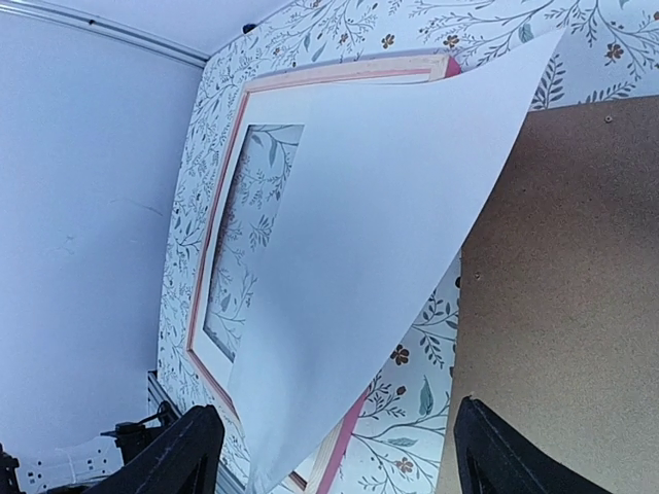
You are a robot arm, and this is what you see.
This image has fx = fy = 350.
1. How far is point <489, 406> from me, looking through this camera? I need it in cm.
It's about 20.5 centimetres away.
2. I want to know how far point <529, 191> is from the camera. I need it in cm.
The depth is 20.4 centimetres.
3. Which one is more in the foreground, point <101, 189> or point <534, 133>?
Point <534, 133> is nearer the lens.
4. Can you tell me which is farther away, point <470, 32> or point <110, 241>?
Looks like point <110, 241>.
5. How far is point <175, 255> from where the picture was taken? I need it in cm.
Roughly 62.0 centimetres.
